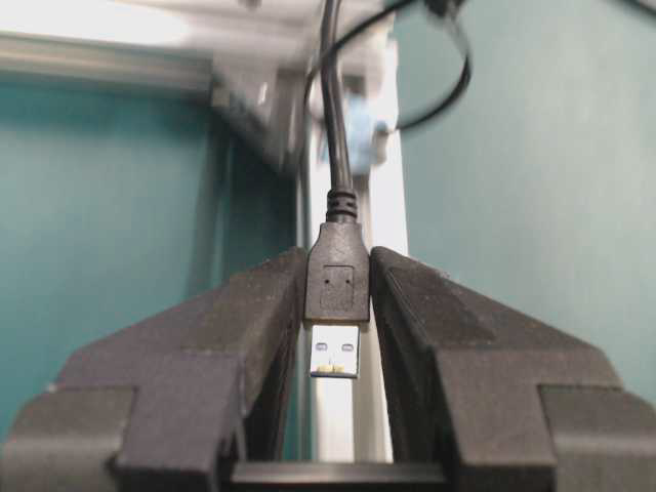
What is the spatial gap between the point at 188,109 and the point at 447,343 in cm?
16.4

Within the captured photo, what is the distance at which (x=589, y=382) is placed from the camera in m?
0.073

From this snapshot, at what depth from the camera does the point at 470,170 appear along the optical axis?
0.239 metres

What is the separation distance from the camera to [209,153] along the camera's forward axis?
0.218m

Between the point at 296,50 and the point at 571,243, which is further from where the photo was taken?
the point at 571,243

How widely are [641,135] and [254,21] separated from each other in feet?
0.538

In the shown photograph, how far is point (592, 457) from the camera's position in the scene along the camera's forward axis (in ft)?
0.209

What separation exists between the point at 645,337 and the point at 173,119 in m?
0.181

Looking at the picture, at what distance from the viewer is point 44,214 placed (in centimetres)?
19.9

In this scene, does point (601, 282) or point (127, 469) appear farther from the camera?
point (601, 282)

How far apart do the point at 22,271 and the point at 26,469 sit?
0.142m

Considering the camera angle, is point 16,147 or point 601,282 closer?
point 16,147

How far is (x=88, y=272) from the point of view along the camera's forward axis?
19.5 cm

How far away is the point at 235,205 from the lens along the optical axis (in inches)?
8.39

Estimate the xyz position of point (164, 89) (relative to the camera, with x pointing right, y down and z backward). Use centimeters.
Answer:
(-5.1, -5.1, -22.0)

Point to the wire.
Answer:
(337, 123)

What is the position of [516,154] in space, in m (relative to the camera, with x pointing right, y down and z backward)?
(0.076, -0.033, -0.247)

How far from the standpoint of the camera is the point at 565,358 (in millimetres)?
77
